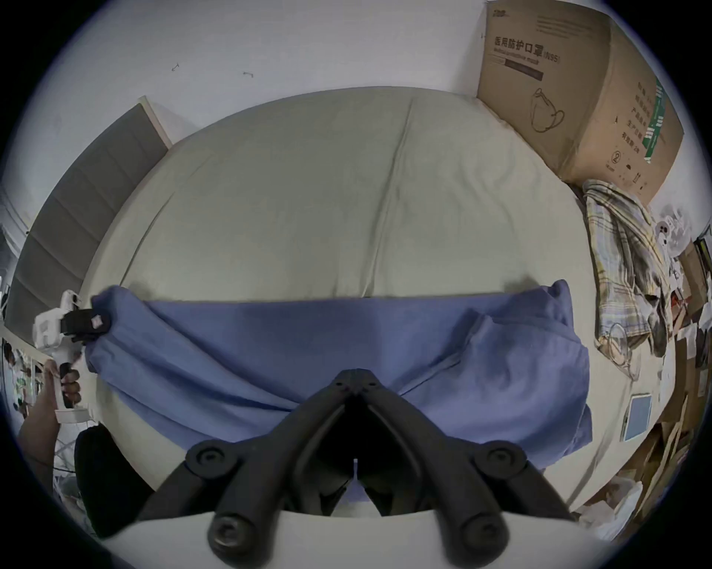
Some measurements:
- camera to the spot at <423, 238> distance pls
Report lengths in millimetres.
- 223mm.
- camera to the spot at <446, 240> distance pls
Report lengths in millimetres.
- 219mm.
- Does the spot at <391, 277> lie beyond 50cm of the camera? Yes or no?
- No.
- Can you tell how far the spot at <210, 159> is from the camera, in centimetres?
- 39.5cm.
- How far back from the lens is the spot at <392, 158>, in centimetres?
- 29.7cm.
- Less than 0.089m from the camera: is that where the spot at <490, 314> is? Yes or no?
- No.
